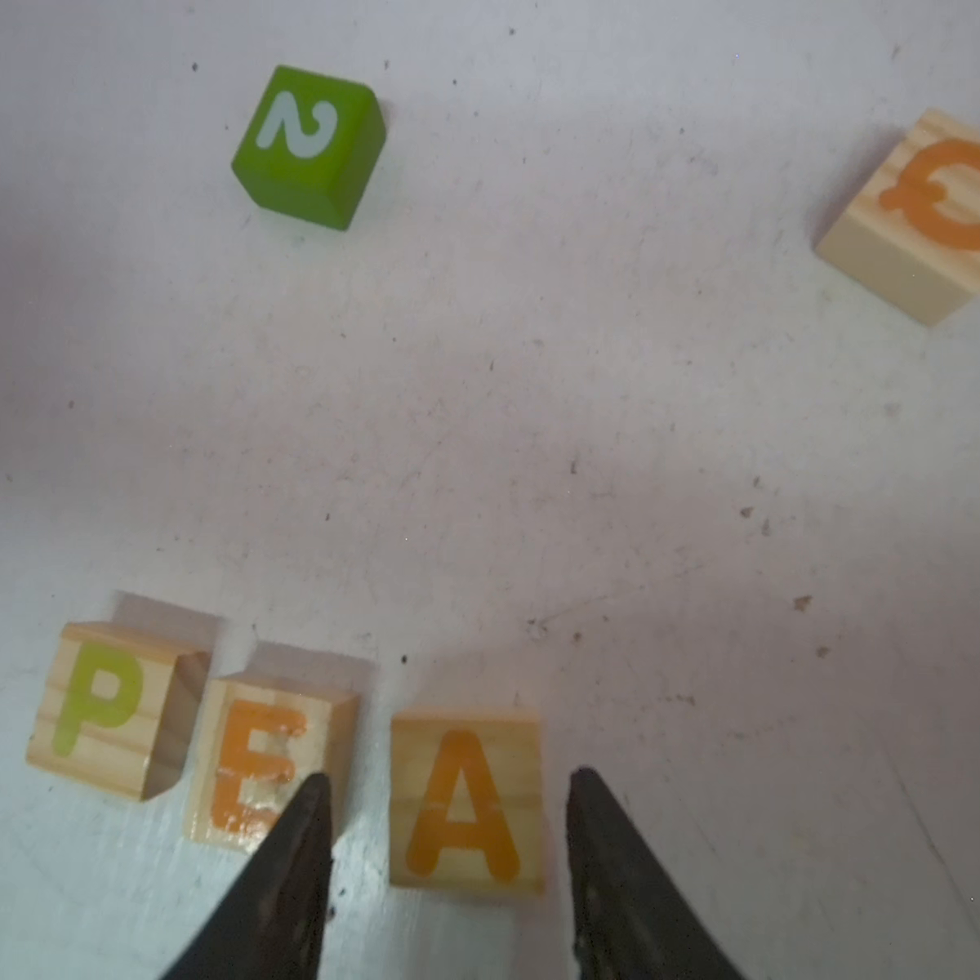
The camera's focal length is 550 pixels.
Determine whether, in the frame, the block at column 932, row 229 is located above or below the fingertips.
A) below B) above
B)
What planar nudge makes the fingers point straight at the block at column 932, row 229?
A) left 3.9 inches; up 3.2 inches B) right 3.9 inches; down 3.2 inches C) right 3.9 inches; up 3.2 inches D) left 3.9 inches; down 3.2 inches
C)
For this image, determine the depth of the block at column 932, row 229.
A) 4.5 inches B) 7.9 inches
A)
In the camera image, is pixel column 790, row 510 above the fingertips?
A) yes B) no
A)
